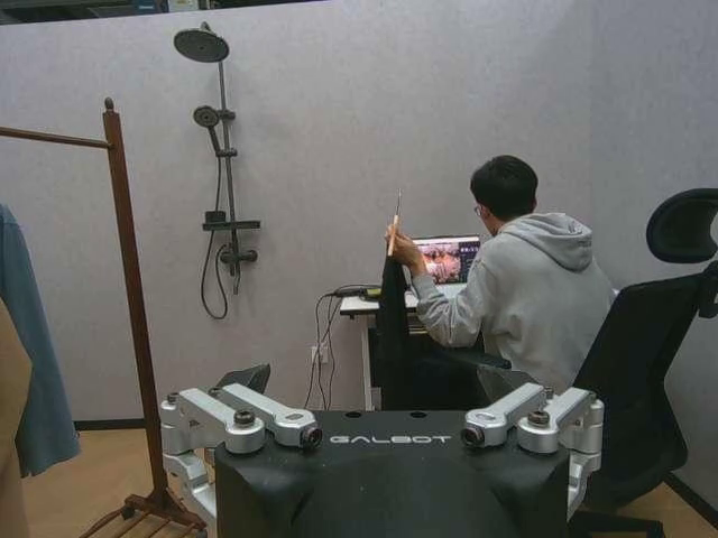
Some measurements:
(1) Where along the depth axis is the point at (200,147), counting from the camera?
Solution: 2.21 m or so.
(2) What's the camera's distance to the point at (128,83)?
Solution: Looks like 2.18 m.
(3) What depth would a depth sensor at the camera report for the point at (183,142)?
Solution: Approximately 2.21 m.
